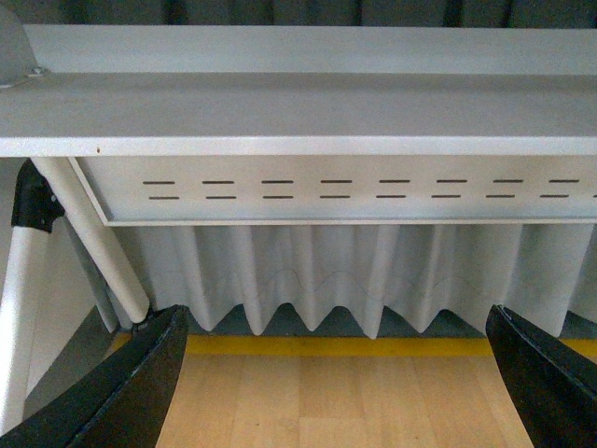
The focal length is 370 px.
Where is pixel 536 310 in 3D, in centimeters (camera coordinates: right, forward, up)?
(46.8, 72.3, -15.9)

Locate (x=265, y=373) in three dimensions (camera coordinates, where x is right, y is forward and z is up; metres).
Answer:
(-0.066, 0.745, -0.289)

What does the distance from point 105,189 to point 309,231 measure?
13.85 inches

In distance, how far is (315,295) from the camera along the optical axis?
2.550 feet

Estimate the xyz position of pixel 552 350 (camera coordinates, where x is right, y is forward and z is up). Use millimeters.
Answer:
(54, 78, -25)

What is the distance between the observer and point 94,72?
0.497 metres

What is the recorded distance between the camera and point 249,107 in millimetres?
435

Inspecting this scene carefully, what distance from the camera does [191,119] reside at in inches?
15.86

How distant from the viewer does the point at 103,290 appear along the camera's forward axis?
0.742 meters

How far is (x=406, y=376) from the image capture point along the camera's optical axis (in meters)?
0.738

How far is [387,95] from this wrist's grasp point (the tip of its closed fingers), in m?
0.445

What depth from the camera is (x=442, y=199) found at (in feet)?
1.939

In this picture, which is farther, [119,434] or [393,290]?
[393,290]

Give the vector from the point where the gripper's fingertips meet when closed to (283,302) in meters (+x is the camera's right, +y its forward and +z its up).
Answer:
(-0.042, 0.715, -0.139)

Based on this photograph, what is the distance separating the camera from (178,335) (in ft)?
0.306

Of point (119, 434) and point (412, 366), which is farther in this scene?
point (412, 366)

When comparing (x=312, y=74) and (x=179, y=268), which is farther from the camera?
(x=179, y=268)

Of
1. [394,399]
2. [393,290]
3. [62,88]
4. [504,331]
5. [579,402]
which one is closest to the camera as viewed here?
[579,402]

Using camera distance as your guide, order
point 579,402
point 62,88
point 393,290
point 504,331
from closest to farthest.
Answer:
1. point 579,402
2. point 504,331
3. point 62,88
4. point 393,290

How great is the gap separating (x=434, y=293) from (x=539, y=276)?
0.655ft

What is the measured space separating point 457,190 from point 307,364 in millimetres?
447

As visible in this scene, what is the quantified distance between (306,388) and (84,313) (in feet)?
1.474

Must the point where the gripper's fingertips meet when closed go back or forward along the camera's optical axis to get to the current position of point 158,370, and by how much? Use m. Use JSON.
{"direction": "back", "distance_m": 0.019}

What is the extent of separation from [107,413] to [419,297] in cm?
77.4

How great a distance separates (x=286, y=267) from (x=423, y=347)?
33.7 centimetres

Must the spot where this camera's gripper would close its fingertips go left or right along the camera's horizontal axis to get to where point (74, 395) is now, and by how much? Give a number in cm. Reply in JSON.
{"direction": "left", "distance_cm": 5.0}

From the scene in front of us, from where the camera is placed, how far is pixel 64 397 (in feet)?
0.216
